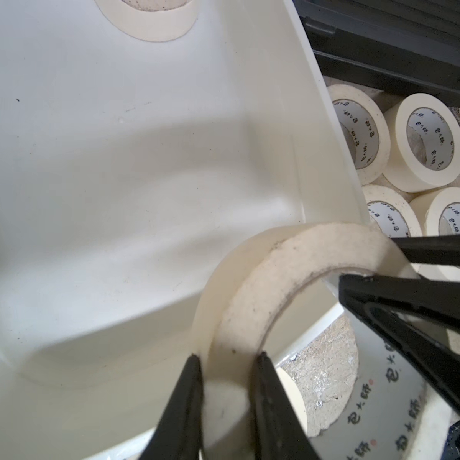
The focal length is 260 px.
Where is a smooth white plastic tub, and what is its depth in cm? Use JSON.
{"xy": [78, 158], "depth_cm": 24.6}
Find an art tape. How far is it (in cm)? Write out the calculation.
Position in the image: (418, 170)
Endpoints: (423, 190), (425, 94)
Size in the image = √((425 - 423)² + (190 - 94)²) = 96 px
Actual size ≈ 12.0 cm
Distance from the camera = focal length · actual size / size in the image = 260 · 12.0 / 96 = 32.5 cm
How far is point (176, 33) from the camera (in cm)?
28.8
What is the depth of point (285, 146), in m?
0.28
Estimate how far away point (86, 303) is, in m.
0.23
